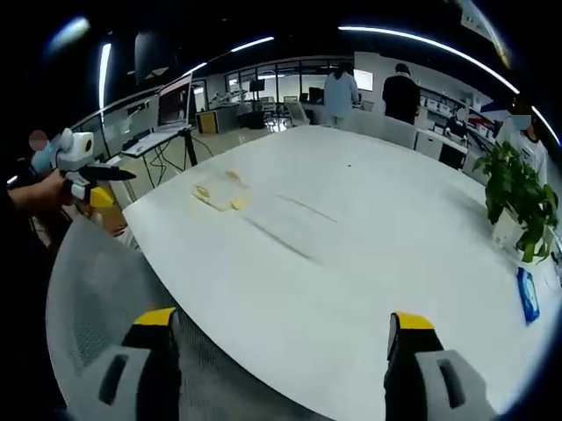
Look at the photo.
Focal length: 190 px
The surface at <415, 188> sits 46.5 cm from the camera.
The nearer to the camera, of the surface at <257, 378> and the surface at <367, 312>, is the surface at <257, 378>.
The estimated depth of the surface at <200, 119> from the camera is 424.4 cm.
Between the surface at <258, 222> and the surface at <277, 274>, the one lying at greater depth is the surface at <258, 222>.
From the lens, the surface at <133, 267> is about 26.5 cm away.
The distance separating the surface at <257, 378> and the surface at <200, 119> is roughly 563.0 cm.
